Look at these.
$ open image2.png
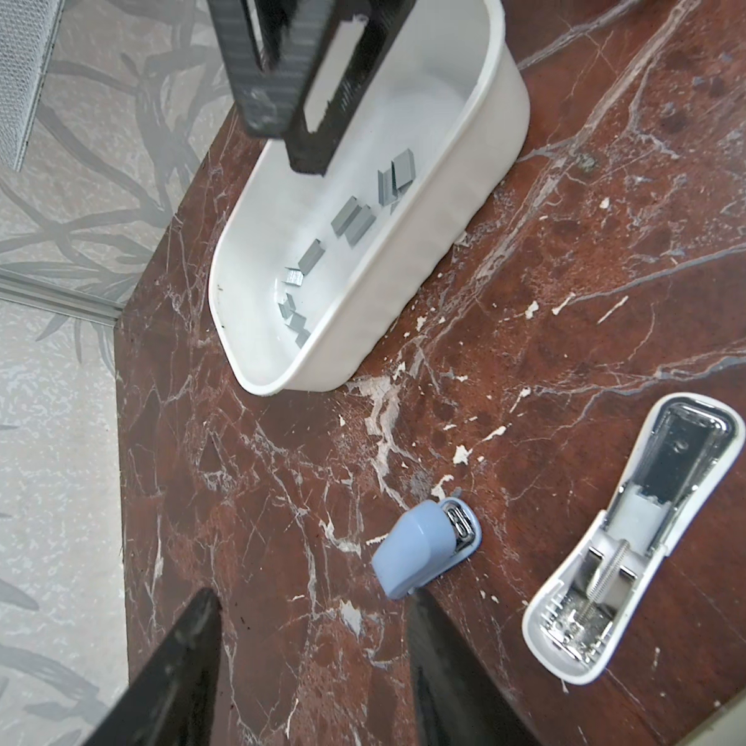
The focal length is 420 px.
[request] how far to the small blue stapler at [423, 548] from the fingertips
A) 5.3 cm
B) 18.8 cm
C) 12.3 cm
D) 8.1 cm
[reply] C
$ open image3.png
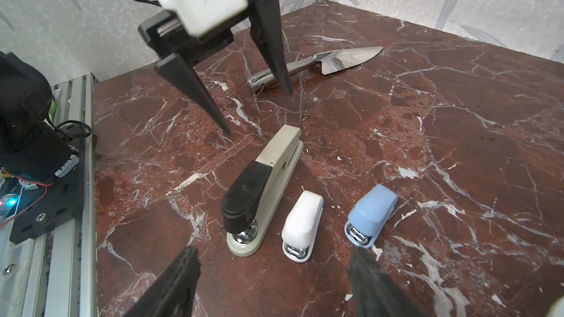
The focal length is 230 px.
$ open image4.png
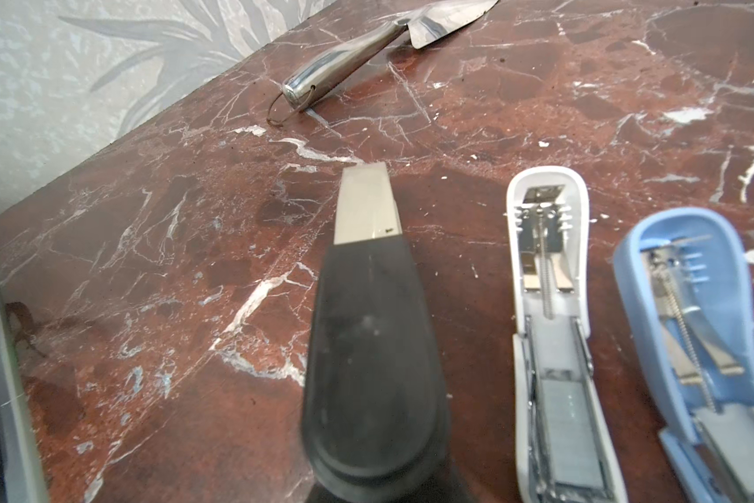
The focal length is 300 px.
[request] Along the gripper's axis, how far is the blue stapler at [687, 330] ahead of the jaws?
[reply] 0.9 cm.
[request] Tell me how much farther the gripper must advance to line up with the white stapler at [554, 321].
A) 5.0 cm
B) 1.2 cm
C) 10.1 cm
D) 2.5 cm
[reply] D
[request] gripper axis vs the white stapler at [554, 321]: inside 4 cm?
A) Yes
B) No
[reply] B
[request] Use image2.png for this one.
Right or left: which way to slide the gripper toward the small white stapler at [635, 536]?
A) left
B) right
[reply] B
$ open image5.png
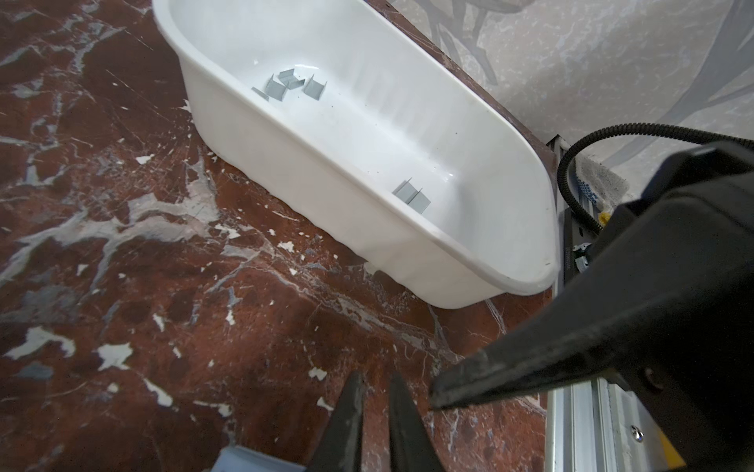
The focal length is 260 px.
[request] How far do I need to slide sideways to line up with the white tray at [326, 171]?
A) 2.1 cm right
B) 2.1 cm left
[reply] B
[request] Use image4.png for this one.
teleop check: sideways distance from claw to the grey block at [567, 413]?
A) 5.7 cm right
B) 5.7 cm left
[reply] A
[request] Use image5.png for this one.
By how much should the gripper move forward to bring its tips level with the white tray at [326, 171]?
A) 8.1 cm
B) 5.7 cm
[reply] B
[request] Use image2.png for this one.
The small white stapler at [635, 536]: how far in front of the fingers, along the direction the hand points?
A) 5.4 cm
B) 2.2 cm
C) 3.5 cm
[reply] A
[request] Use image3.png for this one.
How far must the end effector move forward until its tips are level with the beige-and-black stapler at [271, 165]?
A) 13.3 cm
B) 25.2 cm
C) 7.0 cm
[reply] A
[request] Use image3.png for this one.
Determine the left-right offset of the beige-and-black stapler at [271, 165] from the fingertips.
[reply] 0.3 cm right.
